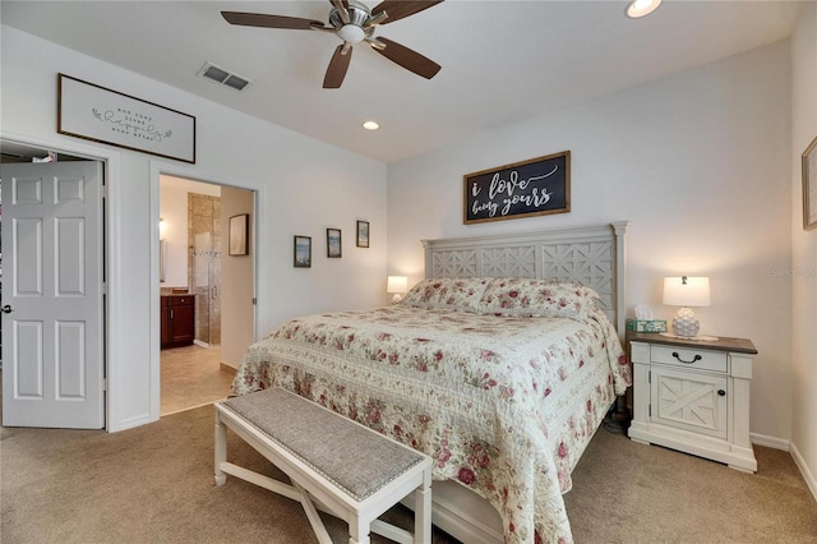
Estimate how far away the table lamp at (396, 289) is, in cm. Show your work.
Edge pixels: (397, 275), (397, 303)
True span ~ 35.2 cm
Span in the image = 303 - 275 = 28 px
Focal length ~ 340 px
Distance from the camera = focal length * true span / span in the image = 340 * 35.2 / 28 = 427.4 cm
